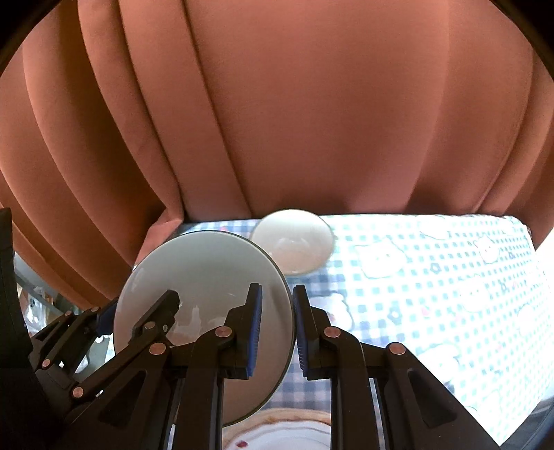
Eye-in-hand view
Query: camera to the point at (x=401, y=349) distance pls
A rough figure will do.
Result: Roughly 6 cm.
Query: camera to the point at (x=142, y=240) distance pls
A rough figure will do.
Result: Roughly 46 cm.
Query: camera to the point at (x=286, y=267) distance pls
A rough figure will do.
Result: Roughly 34 cm.
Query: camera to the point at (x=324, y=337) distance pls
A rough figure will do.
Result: Roughly 8 cm.
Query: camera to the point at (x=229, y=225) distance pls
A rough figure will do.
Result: Roughly 43 cm.
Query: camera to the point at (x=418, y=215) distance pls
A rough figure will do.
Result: Roughly 41 cm.
